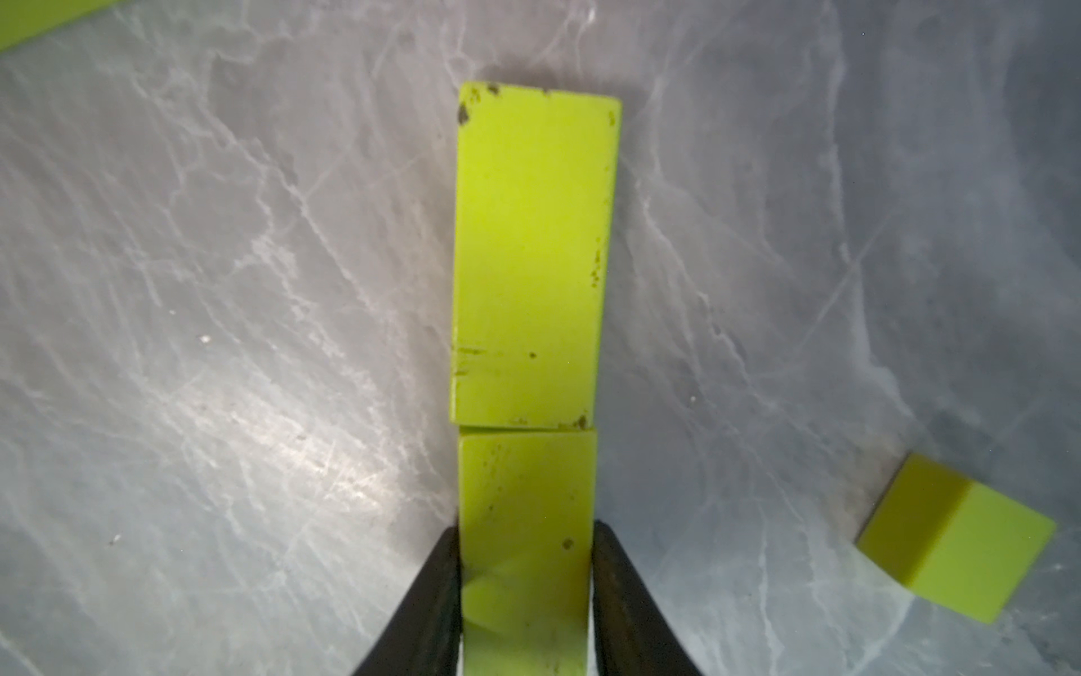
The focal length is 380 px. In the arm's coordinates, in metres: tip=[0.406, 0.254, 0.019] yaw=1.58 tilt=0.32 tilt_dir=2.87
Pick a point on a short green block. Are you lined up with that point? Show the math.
Short green block: pixel (527, 479)
Going straight down, the gripper lands at: (531, 546)
Gap right in the image ≈ -0.002 m
Gap up in the image ≈ 0.023 m
Image right, in the arm's axes = (cos(yaw), sin(yaw)) = (cos(1.58), sin(1.58)) = (-0.009, 1.000)
Image up, in the arm's axes = (-sin(yaw), cos(yaw)) = (-1.000, -0.009)
Move = gap right · image right + gap up · image up = -0.002 · (-0.009, 1.000) + 0.023 · (-1.000, -0.009) = (-0.023, -0.002) m
Target = tip + move = (0.406, 0.254) + (-0.023, -0.002) = (0.383, 0.252) m
Length of the move = √((-0.023)² + (-0.002)²) = 0.023 m
Lined up (within 0.02 m)? 0.023 ≥ 0.02, so no
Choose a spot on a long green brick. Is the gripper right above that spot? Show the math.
Long green brick: pixel (530, 251)
Going straight down, the gripper lands at: (531, 546)
Gap right in the image ≈ -0.001 m
Gap up in the image ≈ 0.068 m
Image right, in the arm's axes = (cos(yaw), sin(yaw)) = (cos(1.58), sin(1.58)) = (-0.009, 1.000)
Image up, in the arm's axes = (-sin(yaw), cos(yaw)) = (-1.000, -0.009)
Move = gap right · image right + gap up · image up = -0.001 · (-0.009, 1.000) + 0.068 · (-1.000, -0.009) = (-0.068, -0.002) m
Target = tip + move = (0.406, 0.254) + (-0.068, -0.002) = (0.338, 0.252) m
Length of the move = √((-0.068)² + (-0.002)²) = 0.068 m
Lined up (within 0.02 m)? 0.068 ≥ 0.02, so no
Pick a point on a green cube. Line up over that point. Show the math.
Green cube: pixel (959, 538)
Going straight down, the gripper lands at: (531, 546)
Gap right in the image ≈ 0.105 m
Gap up in the image ≈ 0.003 m
Image right, in the arm's axes = (cos(yaw), sin(yaw)) = (cos(1.58), sin(1.58)) = (-0.009, 1.000)
Image up, in the arm's axes = (-sin(yaw), cos(yaw)) = (-1.000, -0.009)
Move = gap right · image right + gap up · image up = 0.105 · (-0.009, 1.000) + 0.003 · (-1.000, -0.009) = (-0.004, 0.105) m
Target = tip + move = (0.406, 0.254) + (-0.004, 0.105) = (0.402, 0.359) m
Length of the move = √((-0.004)² + 0.105²) = 0.105 m
Lined up before moving (within 0.02 m)? 0.105 ≥ 0.02, so no
